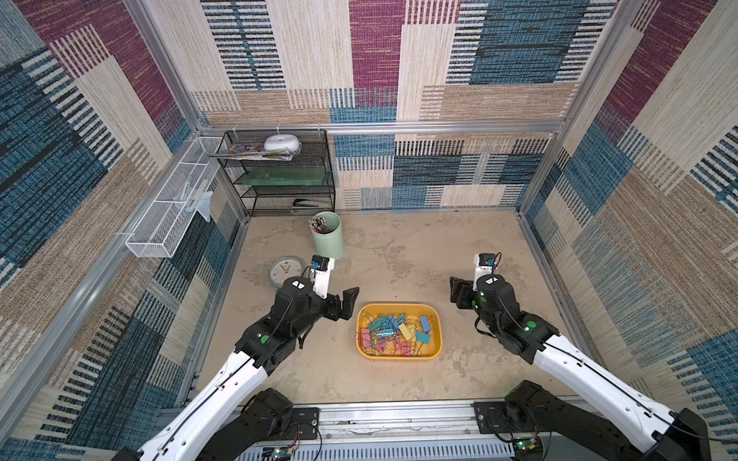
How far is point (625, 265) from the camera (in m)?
0.767
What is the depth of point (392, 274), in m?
1.037
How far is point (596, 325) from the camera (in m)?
0.876
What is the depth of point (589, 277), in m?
0.901
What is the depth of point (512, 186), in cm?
118.8
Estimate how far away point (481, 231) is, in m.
1.162
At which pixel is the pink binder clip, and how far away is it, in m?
(366, 336), 0.866 m
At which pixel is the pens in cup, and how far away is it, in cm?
(318, 224), 95.5 cm
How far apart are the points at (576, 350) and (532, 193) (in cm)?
83.0
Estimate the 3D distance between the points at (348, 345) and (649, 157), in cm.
91.2
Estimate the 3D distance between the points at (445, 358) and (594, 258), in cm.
54.0
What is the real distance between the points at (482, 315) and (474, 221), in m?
0.630
